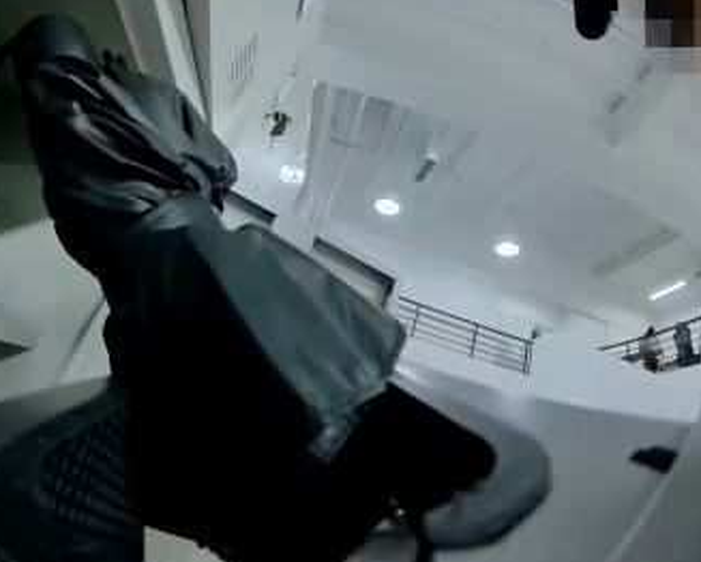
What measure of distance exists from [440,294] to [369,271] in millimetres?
6280

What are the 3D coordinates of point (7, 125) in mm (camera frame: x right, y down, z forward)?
(-422, -181, 224)

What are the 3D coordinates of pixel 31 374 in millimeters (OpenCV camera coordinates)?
(-255, 95, 188)

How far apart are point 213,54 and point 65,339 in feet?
0.887

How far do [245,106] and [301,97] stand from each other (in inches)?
12.01

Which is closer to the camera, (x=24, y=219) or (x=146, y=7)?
(x=146, y=7)

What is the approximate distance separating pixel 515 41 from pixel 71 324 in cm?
196.8

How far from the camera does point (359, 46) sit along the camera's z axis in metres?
1.408

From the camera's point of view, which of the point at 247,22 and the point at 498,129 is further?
the point at 498,129

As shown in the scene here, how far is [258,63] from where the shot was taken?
300 millimetres

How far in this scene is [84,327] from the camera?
210 millimetres

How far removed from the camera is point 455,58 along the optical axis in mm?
1472

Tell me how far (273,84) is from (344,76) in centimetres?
134.4

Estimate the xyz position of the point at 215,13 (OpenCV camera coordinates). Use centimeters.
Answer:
(-8.5, -18.5, 16.2)

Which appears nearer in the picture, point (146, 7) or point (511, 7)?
point (146, 7)

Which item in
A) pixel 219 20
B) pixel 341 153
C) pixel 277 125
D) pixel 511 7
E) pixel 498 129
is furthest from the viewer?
pixel 341 153

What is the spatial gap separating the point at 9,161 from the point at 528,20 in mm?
1961

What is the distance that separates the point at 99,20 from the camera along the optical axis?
0.436 feet

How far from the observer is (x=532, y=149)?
1779mm

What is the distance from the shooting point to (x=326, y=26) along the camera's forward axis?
4.550ft

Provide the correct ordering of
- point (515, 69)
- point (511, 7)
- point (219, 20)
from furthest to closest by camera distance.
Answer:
1. point (515, 69)
2. point (511, 7)
3. point (219, 20)

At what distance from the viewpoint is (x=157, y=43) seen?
0.487 ft

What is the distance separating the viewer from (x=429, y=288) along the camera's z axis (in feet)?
20.903
